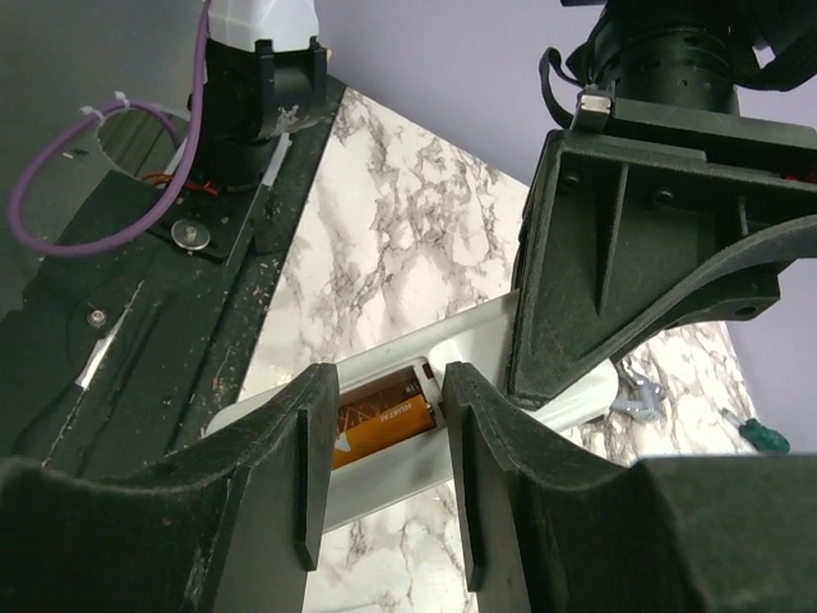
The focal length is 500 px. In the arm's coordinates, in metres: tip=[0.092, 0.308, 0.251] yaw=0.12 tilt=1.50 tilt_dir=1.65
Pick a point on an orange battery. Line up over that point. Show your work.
Orange battery: pixel (404, 420)
Spot straight below the gripper: (372, 392)
Error right in the image ≈ 0.009 m
Error up in the image ≈ -0.009 m
Image right, in the arm's axes = (cos(yaw), sin(yaw)) = (cos(0.12), sin(0.12)) = (0.993, 0.120)
Image up, in the arm's axes = (-sin(yaw), cos(yaw)) = (-0.120, 0.993)
Move = error right × image right + error up × image up = 0.009 × (0.993, 0.120) + (-0.009) × (-0.120, 0.993) = (0.010, -0.008) m
Goal = tip + move = (0.092, 0.308) + (0.010, -0.008) = (0.102, 0.300) m
Length of the move = √(0.010² + (-0.008)²) = 0.013 m
Lined up to begin with (within 0.02 m)? 0.013 < 0.02, so yes
